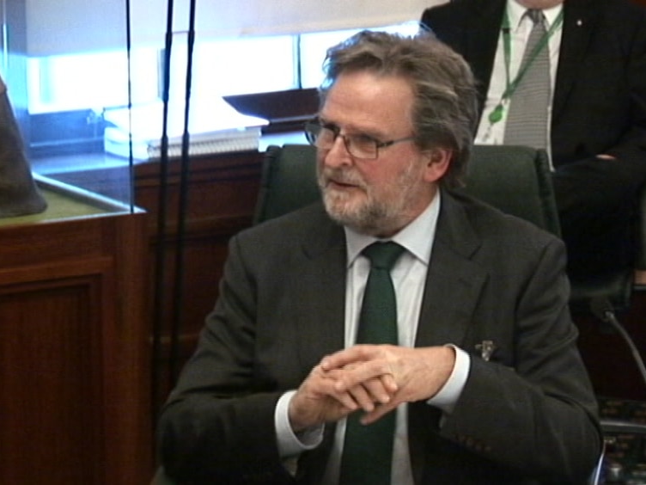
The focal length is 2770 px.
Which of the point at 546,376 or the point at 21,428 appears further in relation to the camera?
the point at 21,428

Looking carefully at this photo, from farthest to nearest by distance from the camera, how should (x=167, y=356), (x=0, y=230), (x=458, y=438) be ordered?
1. (x=167, y=356)
2. (x=0, y=230)
3. (x=458, y=438)

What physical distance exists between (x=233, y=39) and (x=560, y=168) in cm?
99

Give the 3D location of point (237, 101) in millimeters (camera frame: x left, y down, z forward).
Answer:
(215, -356, 6977)

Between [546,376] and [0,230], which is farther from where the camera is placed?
[0,230]

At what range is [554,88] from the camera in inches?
264

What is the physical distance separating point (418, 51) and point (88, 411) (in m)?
1.50

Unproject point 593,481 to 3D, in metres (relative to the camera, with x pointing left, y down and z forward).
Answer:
(-0.41, 0.36, 4.20)

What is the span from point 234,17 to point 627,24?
39.1 inches

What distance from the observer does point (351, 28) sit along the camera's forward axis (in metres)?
7.42

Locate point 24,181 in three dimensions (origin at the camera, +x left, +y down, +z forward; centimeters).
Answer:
(58, -12, 540)

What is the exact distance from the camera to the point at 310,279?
440 cm

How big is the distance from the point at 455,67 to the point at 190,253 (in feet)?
7.29

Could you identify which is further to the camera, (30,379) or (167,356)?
(167,356)

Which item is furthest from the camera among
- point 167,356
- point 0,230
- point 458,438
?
point 167,356

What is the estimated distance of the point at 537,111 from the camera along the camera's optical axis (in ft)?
22.2

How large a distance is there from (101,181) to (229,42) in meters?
1.69

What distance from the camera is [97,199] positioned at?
18.1ft

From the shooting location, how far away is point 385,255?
4.37 meters

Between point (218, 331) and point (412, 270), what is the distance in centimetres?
32

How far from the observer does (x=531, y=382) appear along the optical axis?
164 inches

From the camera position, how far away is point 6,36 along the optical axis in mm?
5576

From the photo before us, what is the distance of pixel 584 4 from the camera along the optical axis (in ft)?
22.3
